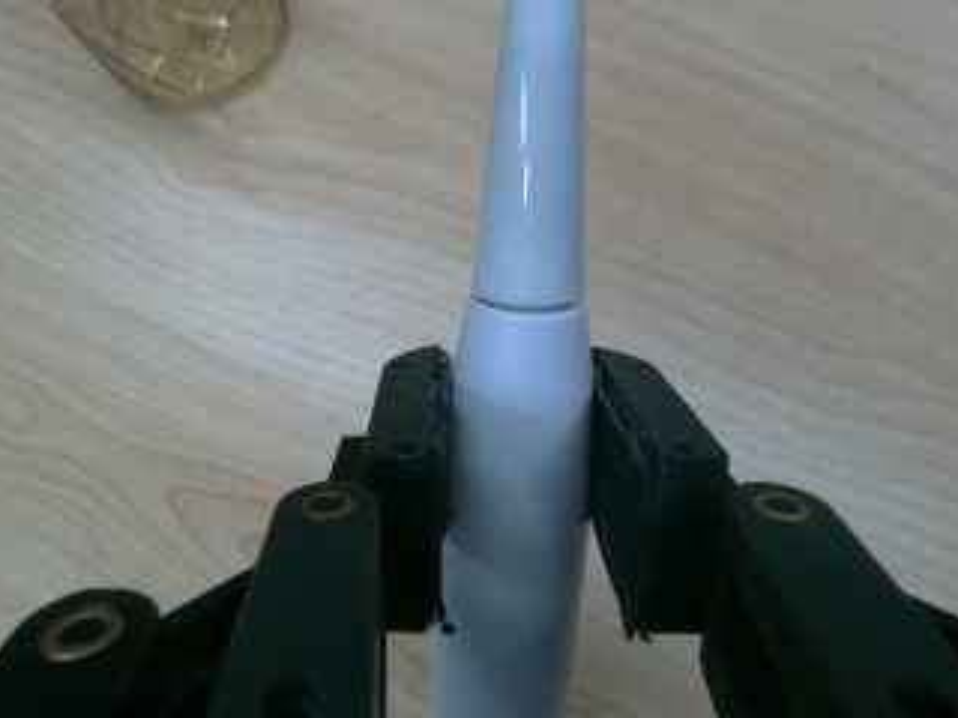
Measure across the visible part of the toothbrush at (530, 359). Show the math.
Physical span ≈ 1.9 cm
Endpoints: (456, 355), (591, 364)
Apparent span = √((591 − 456)² + (364 − 355)²) = 135 px
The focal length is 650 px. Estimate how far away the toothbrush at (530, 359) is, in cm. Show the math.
Depth = focal length × physical span / apparent span = 650 × 1.9 / 135 = 9.1 cm
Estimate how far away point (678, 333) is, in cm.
19.5
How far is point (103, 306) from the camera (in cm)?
21.5
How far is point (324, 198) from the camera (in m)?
0.219
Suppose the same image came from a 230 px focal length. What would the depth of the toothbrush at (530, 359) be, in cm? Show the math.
Depth = focal length × physical span / apparent span = 230 × 1.9 / 135 = 3.2 cm
